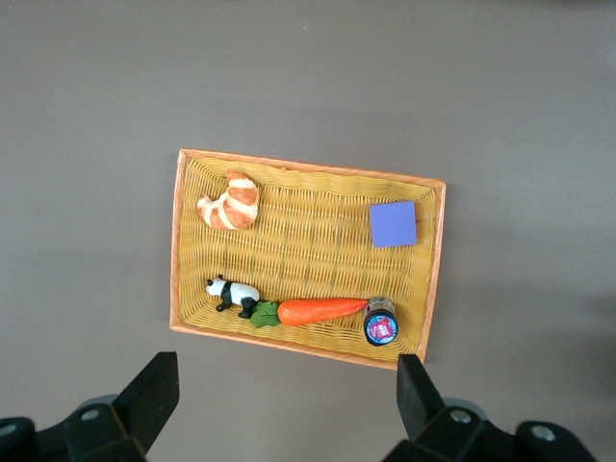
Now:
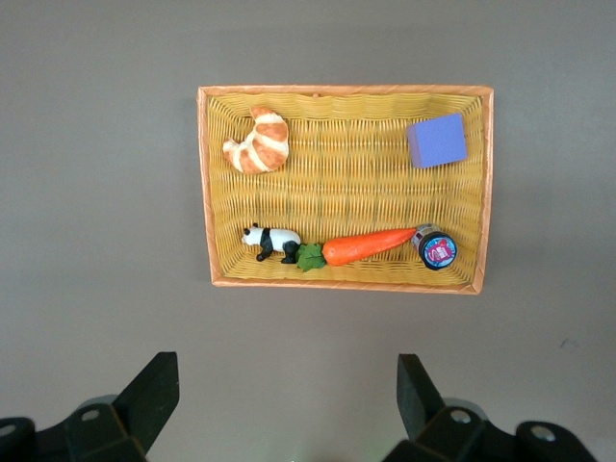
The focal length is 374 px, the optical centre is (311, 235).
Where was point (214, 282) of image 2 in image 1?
[172, 326]
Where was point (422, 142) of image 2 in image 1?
[376, 224]
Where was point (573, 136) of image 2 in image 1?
[526, 231]
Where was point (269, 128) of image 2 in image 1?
[239, 192]
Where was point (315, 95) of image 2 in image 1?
[283, 168]
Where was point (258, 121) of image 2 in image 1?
[231, 184]
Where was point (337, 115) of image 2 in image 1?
[306, 186]
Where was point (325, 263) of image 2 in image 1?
[280, 322]
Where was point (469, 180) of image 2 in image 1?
[420, 262]
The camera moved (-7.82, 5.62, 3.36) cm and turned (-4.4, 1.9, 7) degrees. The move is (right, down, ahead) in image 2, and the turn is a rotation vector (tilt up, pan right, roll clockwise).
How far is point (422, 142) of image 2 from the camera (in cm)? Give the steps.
Same point in image 1: (376, 224)
Lens distortion: small
Without the rotation = (376, 224) rotated by (4.4, -1.9, -7) degrees = (360, 188)
Disparity in x = 360 - 422 = -62 px
Pixels from centre = 360 - 311 = 49 px
Depth = (focal length · move right - pixels from centre · move ahead) / disparity = (374 · (-7.82) - 49 · 3.36) / (-62) = (-2924.68 - 164.64) / (-62) = -3089.32 / (-62) = 49.8 cm
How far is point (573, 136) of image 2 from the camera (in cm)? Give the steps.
Same point in image 1: (526, 231)
Lens distortion: small
Without the rotation = (526, 231) rotated by (4.4, -1.9, -7) degrees = (507, 177)
Disparity in x = 507 - 573 = -66 px
Pixels from centre = 507 - 311 = 196 px
Depth = (focal length · move right - pixels from centre · move ahead) / disparity = (374 · (-7.82) - 196 · 3.36) / (-66) = (-2924.68 - 658.56) / (-66) = -3583.24 / (-66) = 54.3 cm
